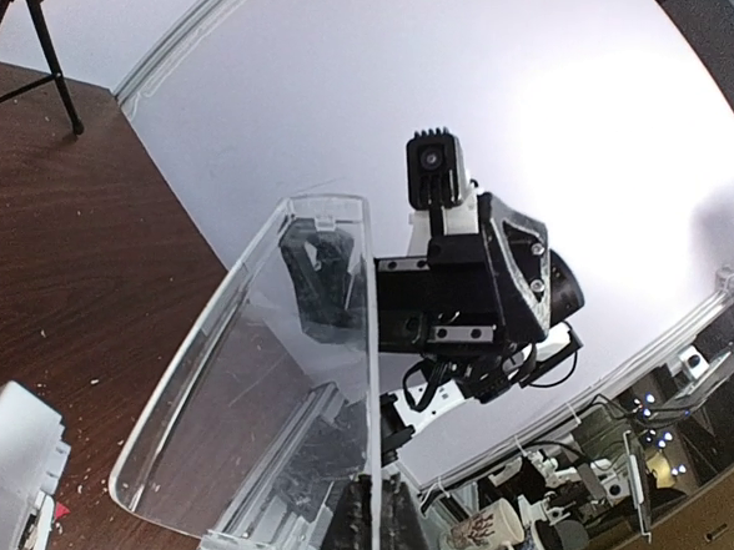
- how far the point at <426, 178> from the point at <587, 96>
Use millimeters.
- About 529 mm.
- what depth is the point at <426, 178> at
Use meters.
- I'd estimate 0.266 m.
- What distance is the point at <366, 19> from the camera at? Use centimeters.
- 64.7 cm.
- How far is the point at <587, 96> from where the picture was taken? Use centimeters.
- Close to 60.0 cm.
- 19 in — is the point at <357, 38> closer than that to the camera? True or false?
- False
